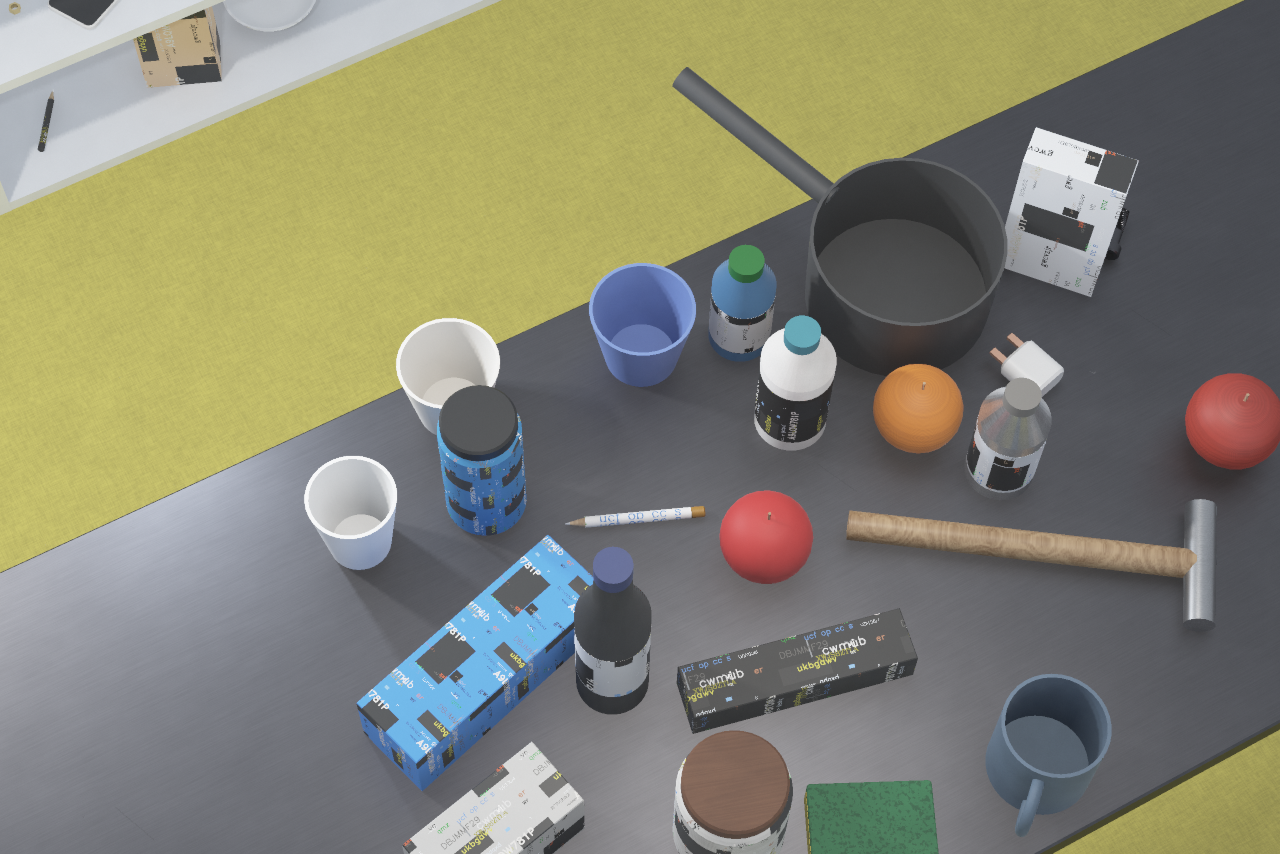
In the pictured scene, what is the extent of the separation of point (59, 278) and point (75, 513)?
33.5 centimetres

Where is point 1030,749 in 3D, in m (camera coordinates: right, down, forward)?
(0.317, 0.262, 1.959)

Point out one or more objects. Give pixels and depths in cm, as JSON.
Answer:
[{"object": "bottle", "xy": [612, 636], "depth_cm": 183.9}]

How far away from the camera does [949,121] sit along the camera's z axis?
3.197 metres

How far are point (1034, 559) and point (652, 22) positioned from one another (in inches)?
56.62

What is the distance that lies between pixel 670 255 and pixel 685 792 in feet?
4.504

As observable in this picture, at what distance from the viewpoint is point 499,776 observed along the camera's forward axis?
1.872m

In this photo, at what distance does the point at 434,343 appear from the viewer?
2.068m

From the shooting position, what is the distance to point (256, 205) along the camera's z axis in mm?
3123

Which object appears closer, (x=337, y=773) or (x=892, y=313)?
(x=337, y=773)

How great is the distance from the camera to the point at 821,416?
6.729 feet

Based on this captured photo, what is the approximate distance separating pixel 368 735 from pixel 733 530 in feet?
1.117

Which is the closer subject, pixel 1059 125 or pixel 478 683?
pixel 478 683

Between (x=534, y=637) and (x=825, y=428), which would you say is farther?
(x=825, y=428)

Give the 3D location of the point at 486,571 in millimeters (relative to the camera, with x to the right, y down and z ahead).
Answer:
(-129, 122, 2030)

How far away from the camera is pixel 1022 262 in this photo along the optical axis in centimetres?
215.4

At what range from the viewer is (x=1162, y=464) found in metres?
2.084

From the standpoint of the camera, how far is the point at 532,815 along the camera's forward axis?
185.8cm
